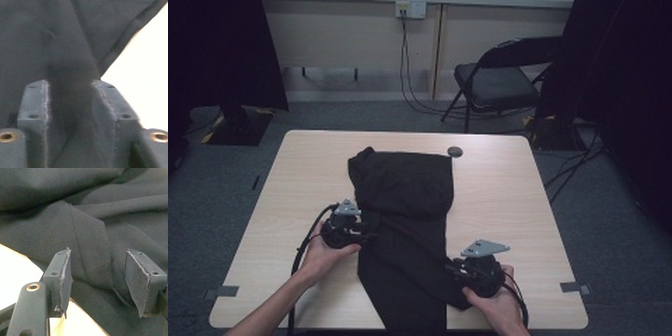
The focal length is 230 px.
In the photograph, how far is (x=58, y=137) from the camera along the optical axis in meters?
0.13

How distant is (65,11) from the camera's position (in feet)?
0.59

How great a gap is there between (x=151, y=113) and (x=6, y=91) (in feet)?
0.32

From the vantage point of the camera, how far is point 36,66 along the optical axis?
0.16 metres

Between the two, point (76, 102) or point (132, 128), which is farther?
point (76, 102)

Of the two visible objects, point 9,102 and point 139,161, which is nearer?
point 139,161

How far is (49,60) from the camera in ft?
0.54

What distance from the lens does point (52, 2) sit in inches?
7.28

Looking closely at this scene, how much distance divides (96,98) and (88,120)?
4.0 centimetres

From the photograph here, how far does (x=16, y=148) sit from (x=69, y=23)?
0.13 m

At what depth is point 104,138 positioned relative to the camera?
0.09 m

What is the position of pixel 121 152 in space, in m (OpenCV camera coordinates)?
(0.012, 0.023, 0.080)

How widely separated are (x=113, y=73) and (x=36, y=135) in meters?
0.10

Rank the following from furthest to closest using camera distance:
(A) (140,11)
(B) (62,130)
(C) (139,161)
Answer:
(A) (140,11) → (B) (62,130) → (C) (139,161)

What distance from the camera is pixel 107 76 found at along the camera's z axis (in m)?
0.16

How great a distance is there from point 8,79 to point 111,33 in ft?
0.27

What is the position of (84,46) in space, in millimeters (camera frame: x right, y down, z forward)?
(-1, -27, 167)

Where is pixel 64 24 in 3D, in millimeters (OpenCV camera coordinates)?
(-15, -45, 176)

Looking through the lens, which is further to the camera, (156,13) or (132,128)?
(156,13)

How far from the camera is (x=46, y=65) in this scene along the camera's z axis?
0.535 ft

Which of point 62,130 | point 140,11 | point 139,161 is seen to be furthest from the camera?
point 140,11

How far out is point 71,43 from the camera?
6.60 inches

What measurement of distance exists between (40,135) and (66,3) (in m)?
0.13
